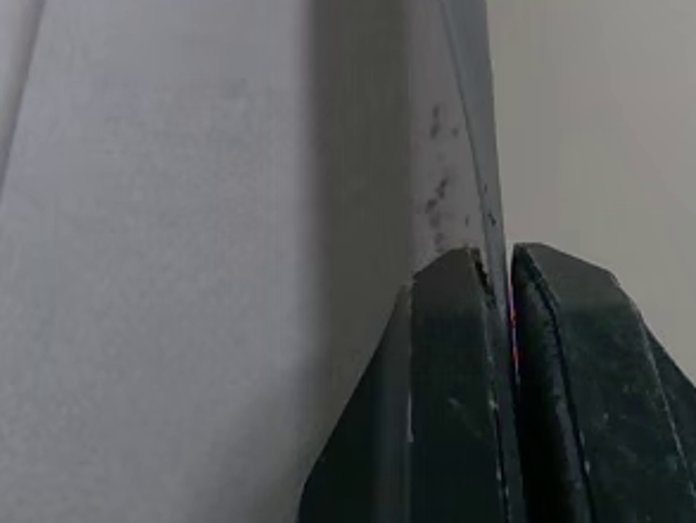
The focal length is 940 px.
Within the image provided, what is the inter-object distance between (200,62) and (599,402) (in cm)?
8.3

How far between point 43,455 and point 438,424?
0.052 meters

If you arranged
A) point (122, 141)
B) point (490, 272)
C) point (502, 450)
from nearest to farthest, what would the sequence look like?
point (502, 450), point (490, 272), point (122, 141)

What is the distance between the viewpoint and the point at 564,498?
0.064 metres

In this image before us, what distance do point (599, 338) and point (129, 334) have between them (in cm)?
5.7

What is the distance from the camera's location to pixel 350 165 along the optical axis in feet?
0.404

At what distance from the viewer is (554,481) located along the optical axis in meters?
0.067

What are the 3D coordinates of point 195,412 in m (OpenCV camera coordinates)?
(-0.016, 0.016, 0.104)

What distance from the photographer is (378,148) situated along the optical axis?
0.411 feet

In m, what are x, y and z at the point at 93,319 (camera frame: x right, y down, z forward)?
(-0.029, 0.007, 0.110)

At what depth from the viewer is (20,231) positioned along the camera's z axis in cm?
11.6

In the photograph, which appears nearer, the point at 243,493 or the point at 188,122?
the point at 243,493

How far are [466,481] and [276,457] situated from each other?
0.042 m

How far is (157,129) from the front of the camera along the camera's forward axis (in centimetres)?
12.4

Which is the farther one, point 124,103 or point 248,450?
point 124,103

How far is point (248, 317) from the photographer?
11.0 cm

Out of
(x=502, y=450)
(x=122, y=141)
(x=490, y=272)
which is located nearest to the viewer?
(x=502, y=450)

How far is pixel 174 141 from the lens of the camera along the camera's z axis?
12.3 centimetres

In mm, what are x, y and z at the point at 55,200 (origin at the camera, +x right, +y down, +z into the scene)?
(-36, -8, 118)

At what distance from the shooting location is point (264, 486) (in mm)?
99

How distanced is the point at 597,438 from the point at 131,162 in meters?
0.076

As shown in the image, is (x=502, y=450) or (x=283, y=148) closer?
(x=502, y=450)

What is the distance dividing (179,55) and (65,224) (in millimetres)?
30
